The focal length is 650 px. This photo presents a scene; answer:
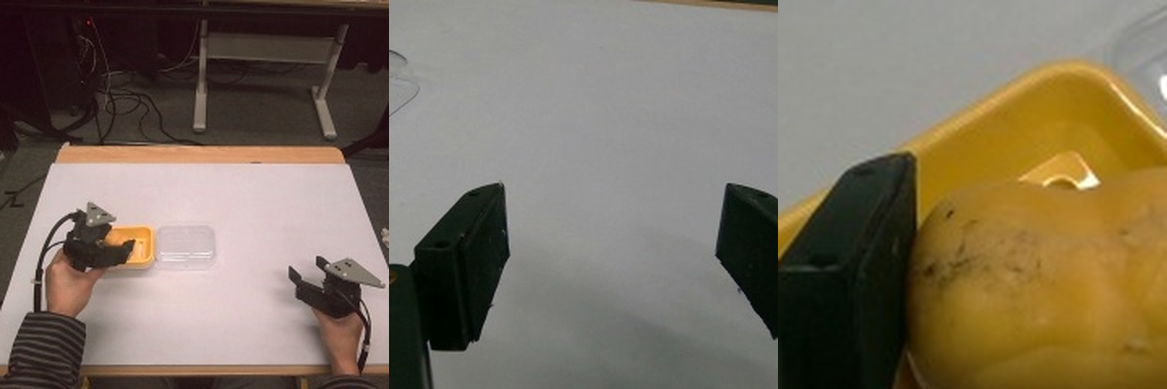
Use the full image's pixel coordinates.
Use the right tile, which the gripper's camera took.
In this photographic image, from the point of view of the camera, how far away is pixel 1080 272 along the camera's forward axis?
0.080 meters

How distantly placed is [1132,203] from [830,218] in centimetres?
4.0

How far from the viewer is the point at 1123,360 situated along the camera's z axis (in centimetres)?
7.7

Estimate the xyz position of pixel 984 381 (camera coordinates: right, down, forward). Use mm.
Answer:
(2, 22, 78)

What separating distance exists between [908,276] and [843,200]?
0.014m

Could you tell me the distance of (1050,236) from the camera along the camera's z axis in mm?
84

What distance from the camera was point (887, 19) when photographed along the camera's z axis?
0.841ft

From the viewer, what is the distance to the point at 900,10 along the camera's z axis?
0.258m

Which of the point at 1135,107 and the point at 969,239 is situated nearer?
the point at 969,239

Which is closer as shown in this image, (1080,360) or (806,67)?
(1080,360)

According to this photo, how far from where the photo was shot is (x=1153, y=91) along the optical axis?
8.96 inches

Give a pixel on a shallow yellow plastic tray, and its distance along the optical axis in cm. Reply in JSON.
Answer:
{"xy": [1020, 128], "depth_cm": 19.8}

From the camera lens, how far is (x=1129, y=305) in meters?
0.078

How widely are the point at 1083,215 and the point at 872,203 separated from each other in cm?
2.8

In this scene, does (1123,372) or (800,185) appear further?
(800,185)

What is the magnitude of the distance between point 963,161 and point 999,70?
5.9 centimetres

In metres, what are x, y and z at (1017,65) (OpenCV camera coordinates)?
(0.017, -0.048, 0.240)

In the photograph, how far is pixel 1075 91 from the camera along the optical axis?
195 millimetres
